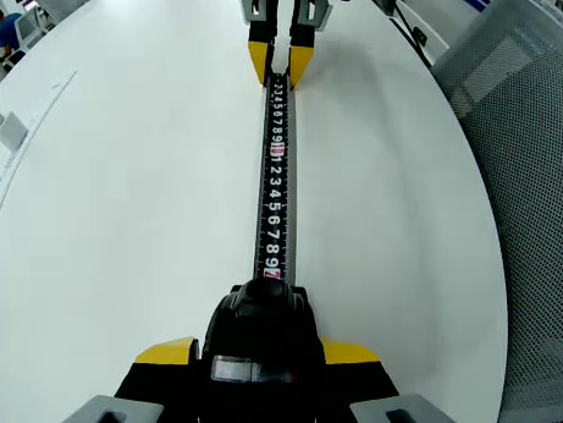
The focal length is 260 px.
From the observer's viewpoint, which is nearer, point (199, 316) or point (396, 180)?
point (199, 316)

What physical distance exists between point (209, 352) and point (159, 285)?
4.07 inches

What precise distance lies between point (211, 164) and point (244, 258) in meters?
0.085

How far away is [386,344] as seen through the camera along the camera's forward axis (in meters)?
0.149

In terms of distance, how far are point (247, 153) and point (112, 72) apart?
28.2 centimetres

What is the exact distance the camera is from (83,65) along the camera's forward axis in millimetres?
316

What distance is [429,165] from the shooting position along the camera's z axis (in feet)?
0.693

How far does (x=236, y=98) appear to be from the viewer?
24.3 cm

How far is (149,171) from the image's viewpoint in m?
0.205

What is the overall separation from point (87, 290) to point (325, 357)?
187mm

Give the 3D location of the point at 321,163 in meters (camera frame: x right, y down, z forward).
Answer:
(0.033, -0.039, 0.208)

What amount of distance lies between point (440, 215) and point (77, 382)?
0.330 meters

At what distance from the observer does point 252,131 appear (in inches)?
8.76

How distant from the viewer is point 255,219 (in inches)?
7.35

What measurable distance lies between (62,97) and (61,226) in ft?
0.862

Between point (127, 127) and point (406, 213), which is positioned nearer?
point (406, 213)

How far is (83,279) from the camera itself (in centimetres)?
16.2

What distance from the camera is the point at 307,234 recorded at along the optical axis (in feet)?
0.598

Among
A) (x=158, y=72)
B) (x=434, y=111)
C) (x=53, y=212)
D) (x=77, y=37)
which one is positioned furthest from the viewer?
(x=77, y=37)

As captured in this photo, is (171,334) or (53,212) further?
(53,212)

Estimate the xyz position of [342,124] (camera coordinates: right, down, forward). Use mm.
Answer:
(57, -81, 228)

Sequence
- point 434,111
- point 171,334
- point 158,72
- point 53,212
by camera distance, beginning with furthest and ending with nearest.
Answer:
point 158,72, point 434,111, point 53,212, point 171,334

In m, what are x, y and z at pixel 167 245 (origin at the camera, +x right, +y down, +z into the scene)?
(-0.083, 0.025, 0.177)
